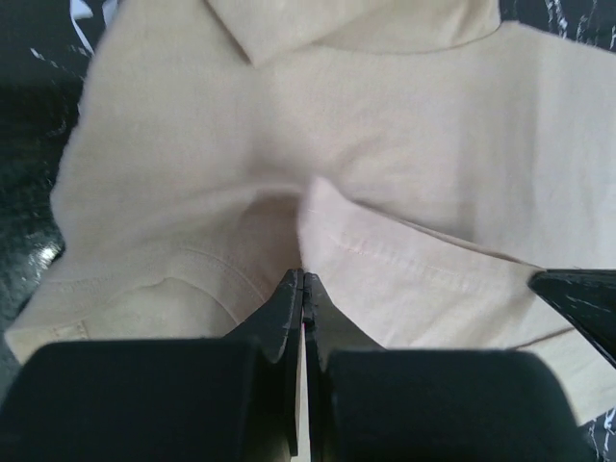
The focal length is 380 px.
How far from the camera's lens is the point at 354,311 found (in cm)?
20.9

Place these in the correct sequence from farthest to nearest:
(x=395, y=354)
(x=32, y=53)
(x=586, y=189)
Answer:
(x=586, y=189)
(x=32, y=53)
(x=395, y=354)

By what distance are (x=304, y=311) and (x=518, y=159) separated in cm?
23.6

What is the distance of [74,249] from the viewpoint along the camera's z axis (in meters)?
0.147

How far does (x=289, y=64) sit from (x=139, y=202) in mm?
94

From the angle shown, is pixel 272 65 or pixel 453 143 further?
pixel 453 143

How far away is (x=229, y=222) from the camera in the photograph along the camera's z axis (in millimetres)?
178

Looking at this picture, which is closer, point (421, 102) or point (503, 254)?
point (421, 102)

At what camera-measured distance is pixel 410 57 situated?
20.9 cm

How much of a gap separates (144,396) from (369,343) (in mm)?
57

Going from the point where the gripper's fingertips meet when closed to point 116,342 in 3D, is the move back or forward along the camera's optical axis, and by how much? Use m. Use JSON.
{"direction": "back", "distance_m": 0.114}

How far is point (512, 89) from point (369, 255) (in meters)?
0.158

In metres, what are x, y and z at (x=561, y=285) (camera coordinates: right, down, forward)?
(0.147, 0.030, 0.216)

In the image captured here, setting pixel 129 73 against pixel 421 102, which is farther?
pixel 421 102

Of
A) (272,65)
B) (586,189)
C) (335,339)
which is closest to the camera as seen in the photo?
(335,339)

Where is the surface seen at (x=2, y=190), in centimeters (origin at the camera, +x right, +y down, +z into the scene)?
(-11.2, -1.6, 13.5)

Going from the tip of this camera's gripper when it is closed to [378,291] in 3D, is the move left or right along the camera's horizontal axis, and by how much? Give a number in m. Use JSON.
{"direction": "right", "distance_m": 0.042}

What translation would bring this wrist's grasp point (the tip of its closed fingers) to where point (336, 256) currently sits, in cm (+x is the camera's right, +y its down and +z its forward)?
(1.6, -0.8, 5.1)

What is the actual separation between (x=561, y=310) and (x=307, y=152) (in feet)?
0.580

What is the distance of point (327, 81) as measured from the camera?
0.188m

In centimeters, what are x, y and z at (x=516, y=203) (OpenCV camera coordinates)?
(15.2, -2.3, 27.5)

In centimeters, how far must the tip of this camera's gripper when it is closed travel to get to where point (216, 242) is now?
5.3

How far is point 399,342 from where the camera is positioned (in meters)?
0.225

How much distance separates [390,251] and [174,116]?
0.132m

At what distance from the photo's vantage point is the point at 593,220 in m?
0.329

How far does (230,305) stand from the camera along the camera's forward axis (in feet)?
0.599

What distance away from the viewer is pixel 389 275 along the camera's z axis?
0.217 metres
